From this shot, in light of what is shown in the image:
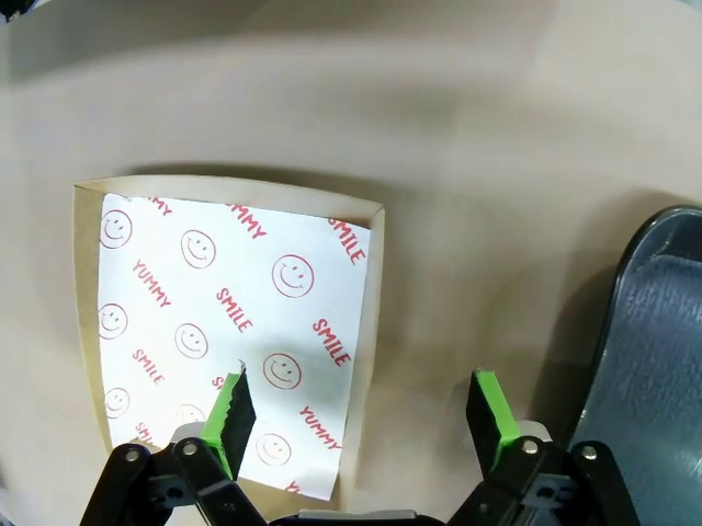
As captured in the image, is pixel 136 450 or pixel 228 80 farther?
pixel 228 80

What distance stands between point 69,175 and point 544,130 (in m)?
0.229

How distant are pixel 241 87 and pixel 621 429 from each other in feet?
0.730

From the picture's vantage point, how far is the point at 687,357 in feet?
0.423

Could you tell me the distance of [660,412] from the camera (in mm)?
136

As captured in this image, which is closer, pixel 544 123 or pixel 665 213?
pixel 665 213

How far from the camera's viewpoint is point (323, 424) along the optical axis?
0.558 ft

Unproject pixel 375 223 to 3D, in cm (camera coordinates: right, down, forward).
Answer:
(0.8, -1.8, 14.1)

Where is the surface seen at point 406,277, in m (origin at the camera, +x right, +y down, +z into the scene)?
(0.021, 0.002, 0.151)

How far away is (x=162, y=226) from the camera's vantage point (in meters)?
0.159

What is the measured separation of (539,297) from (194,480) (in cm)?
13.2

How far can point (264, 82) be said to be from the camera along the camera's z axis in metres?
0.145

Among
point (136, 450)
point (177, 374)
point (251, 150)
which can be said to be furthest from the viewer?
point (177, 374)

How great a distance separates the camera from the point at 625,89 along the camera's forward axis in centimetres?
11.9

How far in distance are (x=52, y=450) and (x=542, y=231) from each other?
368mm

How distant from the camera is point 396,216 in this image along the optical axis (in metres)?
0.147

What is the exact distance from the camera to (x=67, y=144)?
0.558 feet

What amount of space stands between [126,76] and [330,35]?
104 mm

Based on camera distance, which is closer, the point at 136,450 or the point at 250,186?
the point at 136,450

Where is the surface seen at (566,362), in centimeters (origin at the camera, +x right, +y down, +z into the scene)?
(8.9, 3.7, 14.6)

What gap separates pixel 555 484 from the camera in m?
0.080

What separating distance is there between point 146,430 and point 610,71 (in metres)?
0.273

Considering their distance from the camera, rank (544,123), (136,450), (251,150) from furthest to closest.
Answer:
(251,150)
(544,123)
(136,450)
